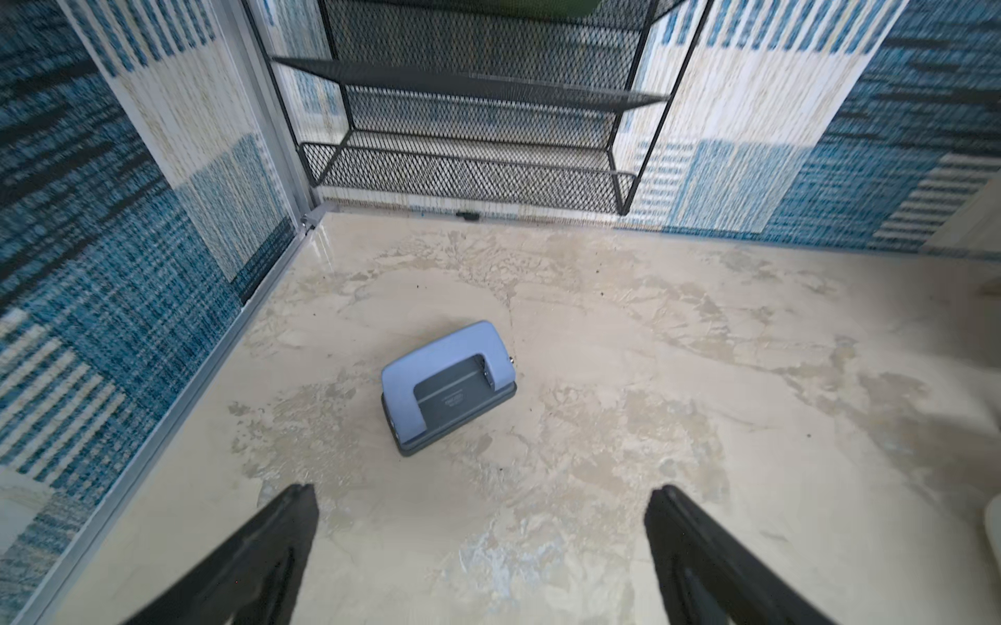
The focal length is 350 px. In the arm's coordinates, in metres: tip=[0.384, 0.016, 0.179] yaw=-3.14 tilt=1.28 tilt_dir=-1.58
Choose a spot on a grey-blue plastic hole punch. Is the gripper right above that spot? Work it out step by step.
Grey-blue plastic hole punch: at (447, 386)
Where the gripper would land: (477, 603)
Error right in the picture ≈ -0.026 m
Error up in the picture ≈ 0.126 m
Picture right, in the arm's axes = (cos(yaw), sin(yaw)) = (cos(-3.14), sin(-3.14)) = (-1.000, -0.002)
Picture up, in the arm's axes = (-sin(yaw), cos(yaw)) = (0.002, -1.000)
Move = error right × picture right + error up × picture up = -0.026 × (-1.000, -0.002) + 0.126 × (0.002, -1.000) = (0.026, -0.126) m
Goal = tip + move = (0.384, 0.016) + (0.026, -0.126) = (0.410, -0.110) m
Distance to move = √(0.026² + (-0.126)²) = 0.129 m
Lined up (within 0.02 m)? 0.129 ≥ 0.02, so no
